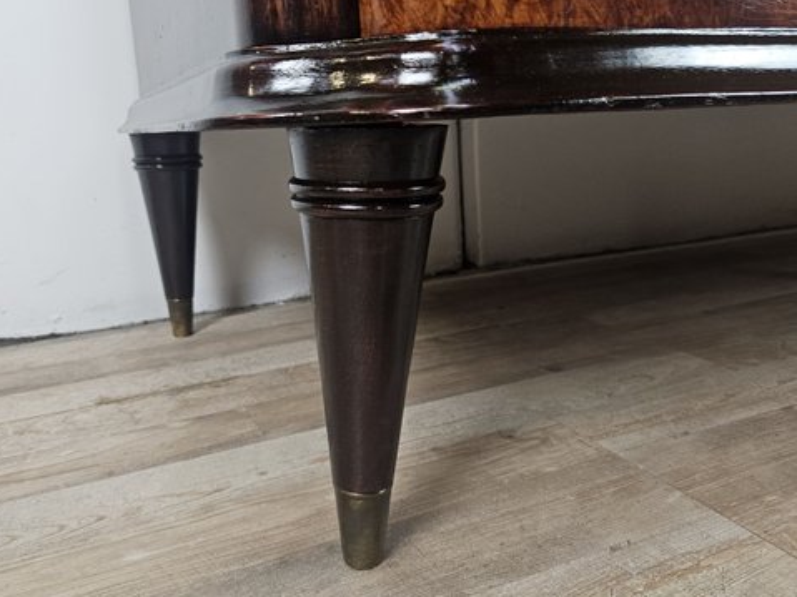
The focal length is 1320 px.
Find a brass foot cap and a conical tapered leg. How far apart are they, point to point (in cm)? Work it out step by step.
Brass foot cap: at (363, 526), depth ≈ 57.2 cm
Conical tapered leg: at (366, 298), depth ≈ 53.4 cm
Gap across the image ≈ 9.9 cm
Depth gap = 57.2 − 53.4 = 3.8 cm
Total distance = √(gap across the image² + depth gap²) = √(9.9² + 3.8²) = 10.6 cm
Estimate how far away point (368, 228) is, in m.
0.53
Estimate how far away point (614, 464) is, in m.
0.67
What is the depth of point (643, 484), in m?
0.65
